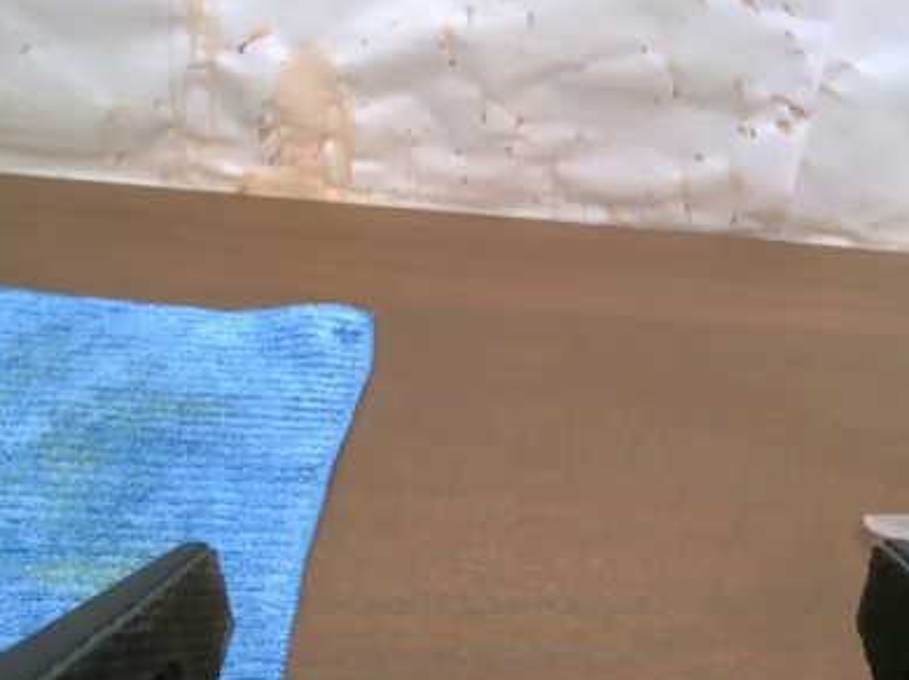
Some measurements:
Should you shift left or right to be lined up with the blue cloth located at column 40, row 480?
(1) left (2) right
(1) left
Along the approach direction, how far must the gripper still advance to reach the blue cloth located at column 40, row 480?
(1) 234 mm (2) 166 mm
(2) 166 mm
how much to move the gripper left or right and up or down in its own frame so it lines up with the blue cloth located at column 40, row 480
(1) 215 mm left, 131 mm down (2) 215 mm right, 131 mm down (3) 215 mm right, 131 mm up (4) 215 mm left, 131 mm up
(1) 215 mm left, 131 mm down
